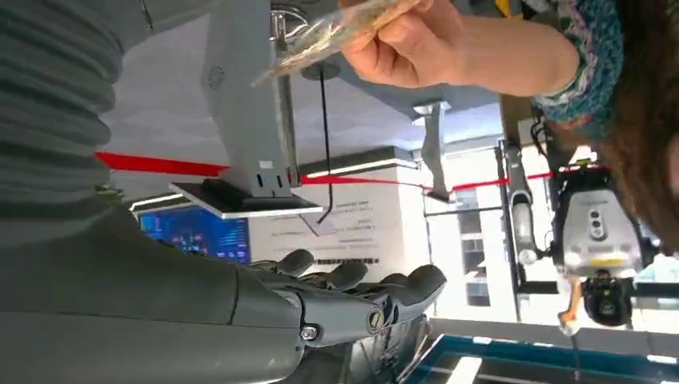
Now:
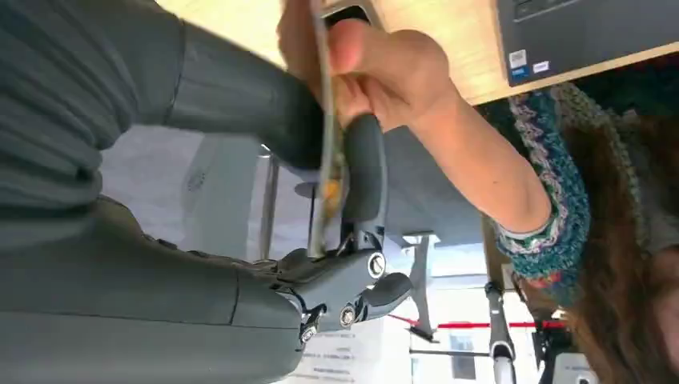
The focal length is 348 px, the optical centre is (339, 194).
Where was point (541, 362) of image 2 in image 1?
[556, 202]
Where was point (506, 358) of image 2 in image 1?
[524, 203]
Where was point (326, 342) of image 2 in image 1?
[347, 217]
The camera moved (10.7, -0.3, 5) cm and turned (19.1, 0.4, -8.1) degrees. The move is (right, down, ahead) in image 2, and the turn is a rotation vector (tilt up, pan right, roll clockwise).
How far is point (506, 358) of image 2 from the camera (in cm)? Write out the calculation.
Match in image 1: (524, 203)
Lens distortion: small
Corrected for the turn = (524, 203) rotated by (-19.1, -0.4, 8.1) degrees = (524, 353)
Disparity in x = 524 − 506 = 18 px
Pixels from centre = 524 − 339 = 185 px
Depth = (focal length × move right − pixels from centre × move ahead) / disparity = (348 × 10.7 − 185 × 5) / 18 = (3723.6 − 925) / 18 = 2798.6 / 18 = 155.5 cm
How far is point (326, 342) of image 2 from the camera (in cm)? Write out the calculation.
Match in image 1: (347, 217)
Lens distortion: small
Corrected for the turn = (347, 217) rotated by (-19.1, -0.4, 8.1) degrees = (333, 341)
Disparity in x = 333 − 326 = 7 px, too small to triangulate
Depth by eye ≈ 524.1 cm
